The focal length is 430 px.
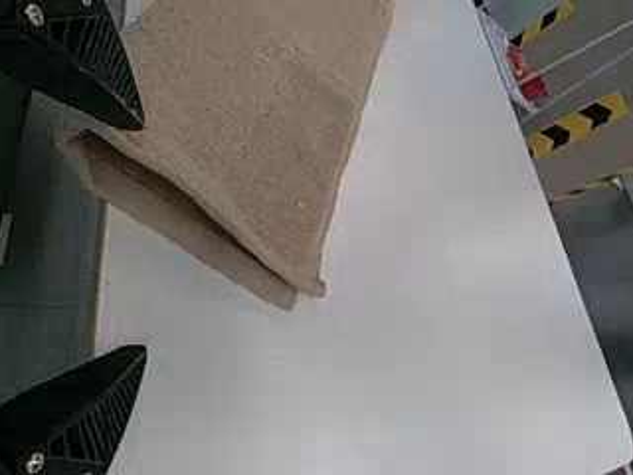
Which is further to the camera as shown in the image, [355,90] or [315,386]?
[355,90]

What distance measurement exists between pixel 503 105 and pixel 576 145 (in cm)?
194.4

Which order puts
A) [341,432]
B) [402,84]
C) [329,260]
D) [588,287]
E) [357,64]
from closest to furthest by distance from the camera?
[341,432], [329,260], [357,64], [402,84], [588,287]

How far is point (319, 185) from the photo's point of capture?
306mm

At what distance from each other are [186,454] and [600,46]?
2.60m

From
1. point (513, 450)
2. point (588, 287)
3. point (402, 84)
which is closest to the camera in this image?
point (513, 450)

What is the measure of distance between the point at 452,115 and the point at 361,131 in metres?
0.20

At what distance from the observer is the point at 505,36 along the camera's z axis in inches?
91.93

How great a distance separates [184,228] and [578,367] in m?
0.48

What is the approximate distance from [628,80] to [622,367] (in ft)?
6.75

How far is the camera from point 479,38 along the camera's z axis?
0.74m

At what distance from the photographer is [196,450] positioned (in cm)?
19.3

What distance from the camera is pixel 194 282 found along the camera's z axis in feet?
0.73

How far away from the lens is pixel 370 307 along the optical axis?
12.00 inches

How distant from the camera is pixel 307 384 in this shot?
0.806ft

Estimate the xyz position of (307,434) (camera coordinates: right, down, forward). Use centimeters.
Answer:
(-0.5, 10.7, 23.3)

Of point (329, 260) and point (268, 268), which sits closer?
point (268, 268)

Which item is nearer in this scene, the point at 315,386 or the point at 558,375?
the point at 315,386

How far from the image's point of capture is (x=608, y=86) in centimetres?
204.7

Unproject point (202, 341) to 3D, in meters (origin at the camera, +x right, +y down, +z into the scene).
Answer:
(-0.057, 0.052, 0.214)

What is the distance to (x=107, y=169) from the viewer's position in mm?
208

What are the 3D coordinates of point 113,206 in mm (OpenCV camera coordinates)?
(-99, -15, 209)

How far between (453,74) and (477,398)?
439 millimetres
